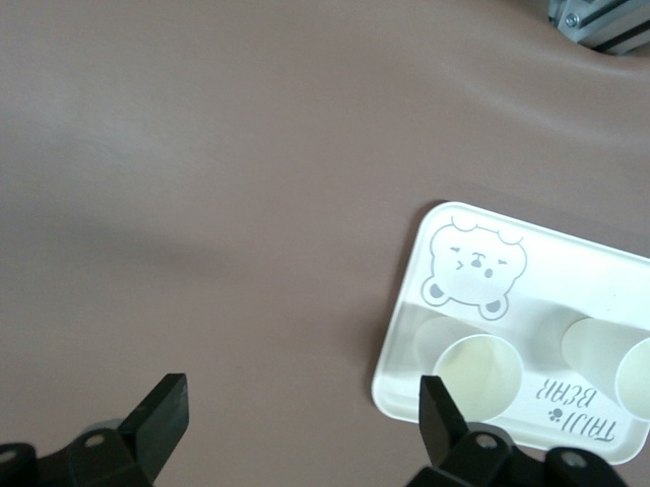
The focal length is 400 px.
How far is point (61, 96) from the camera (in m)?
0.338
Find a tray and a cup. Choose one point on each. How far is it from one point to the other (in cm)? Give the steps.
Tray: pixel (554, 279), depth ≈ 39.7 cm
Cup: pixel (479, 367), depth ≈ 38.5 cm
Difference in the image plane ≈ 11.7 cm
Depth difference = 39.7 - 38.5 = 1.2 cm
Total distance = √(difference in the image plane² + depth difference²) = √(11.7² + 1.2²) = 11.8 cm
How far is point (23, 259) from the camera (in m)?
0.350
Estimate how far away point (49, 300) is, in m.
0.356
